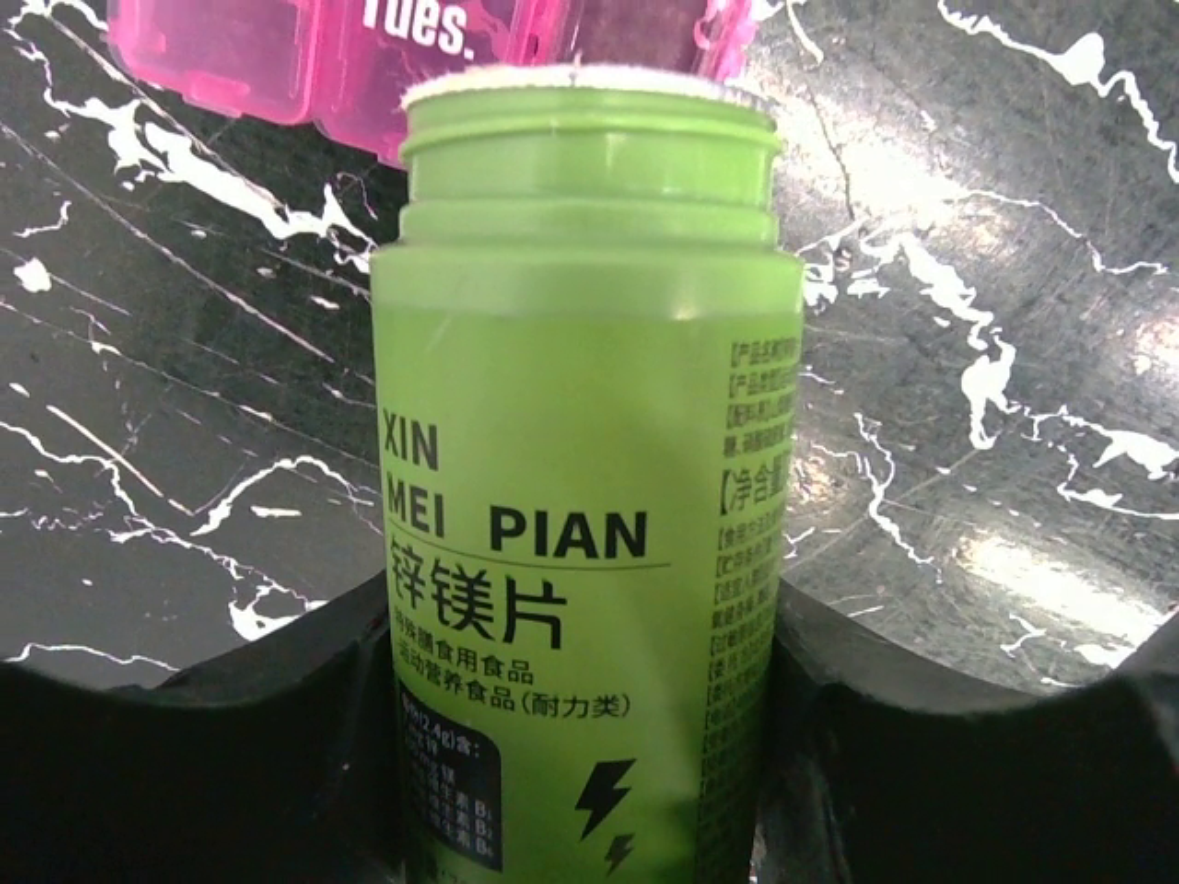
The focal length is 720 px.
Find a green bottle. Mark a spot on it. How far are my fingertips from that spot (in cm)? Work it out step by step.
Where the fingertips would meet: pixel (582, 542), depth ≈ 14.9 cm
Green bottle: pixel (586, 293), depth ≈ 6.2 cm
Ahead = object depth - fingertip depth = 6.2 - 14.9 = -8.7 cm
Right of the fingertips ≈ 0.1 cm
Down from the fingertips ≈ -3.3 cm
Straight-line distance = √(ahead² + right² + down²) = √((-8.7)² + 0.1² + (-3.3)²) = 9.3 cm
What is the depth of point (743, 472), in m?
0.07
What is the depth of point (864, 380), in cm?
14.4
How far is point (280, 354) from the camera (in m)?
0.14
